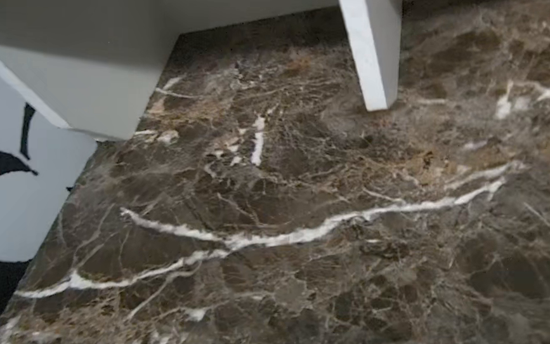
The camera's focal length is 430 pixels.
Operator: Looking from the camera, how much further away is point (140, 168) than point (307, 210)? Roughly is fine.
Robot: approximately 8 cm
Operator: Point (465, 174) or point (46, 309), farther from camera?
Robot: point (46, 309)
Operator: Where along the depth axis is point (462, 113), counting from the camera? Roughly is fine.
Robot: approximately 23 cm
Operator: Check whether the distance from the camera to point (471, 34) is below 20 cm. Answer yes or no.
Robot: no
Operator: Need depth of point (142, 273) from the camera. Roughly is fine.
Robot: approximately 26 cm
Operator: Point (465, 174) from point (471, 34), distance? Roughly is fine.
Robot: approximately 10 cm
